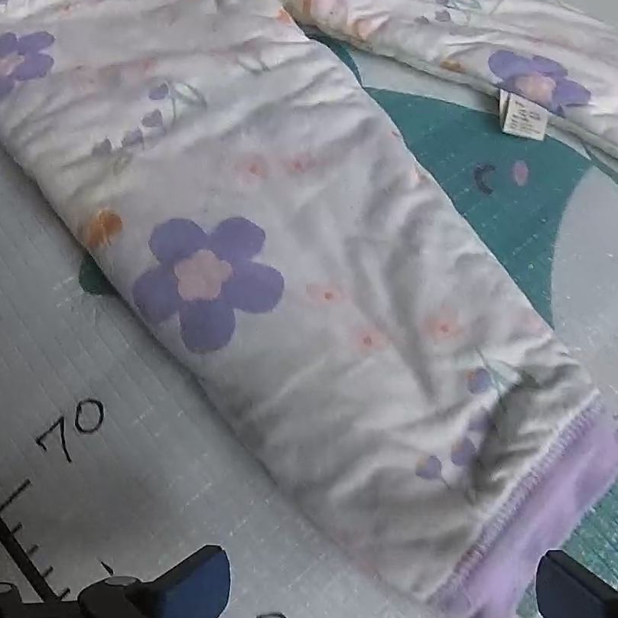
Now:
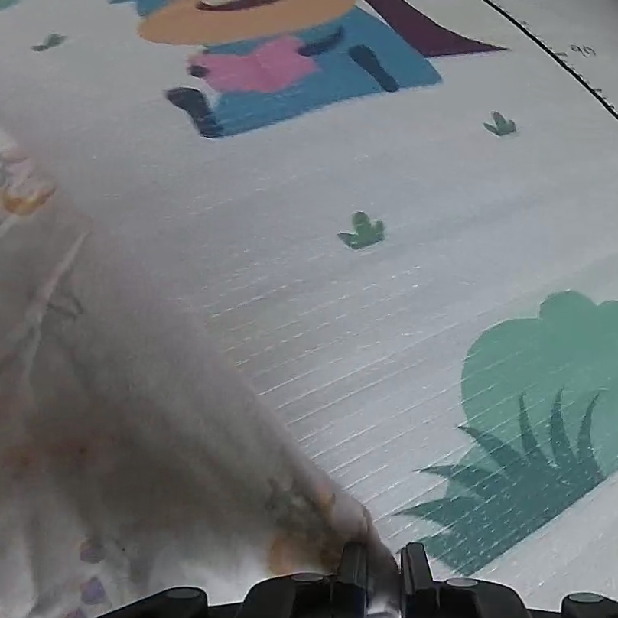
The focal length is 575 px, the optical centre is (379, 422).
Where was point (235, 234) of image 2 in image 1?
out of view
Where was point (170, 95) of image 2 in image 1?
out of view
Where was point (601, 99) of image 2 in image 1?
out of view
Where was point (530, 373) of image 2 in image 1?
out of view
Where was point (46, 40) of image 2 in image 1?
out of view
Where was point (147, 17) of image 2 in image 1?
out of view
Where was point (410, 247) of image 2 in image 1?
out of view
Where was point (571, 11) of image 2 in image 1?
out of view
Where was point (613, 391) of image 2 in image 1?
out of view
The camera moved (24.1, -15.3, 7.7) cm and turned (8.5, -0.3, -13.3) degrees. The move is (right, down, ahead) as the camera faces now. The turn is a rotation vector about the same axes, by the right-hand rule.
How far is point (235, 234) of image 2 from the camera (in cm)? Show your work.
Match in image 1: out of view, so can't triangulate
Depth ≈ 26.3 cm
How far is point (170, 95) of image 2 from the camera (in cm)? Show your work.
Match in image 1: out of view, so can't triangulate
Depth ≈ 29.2 cm
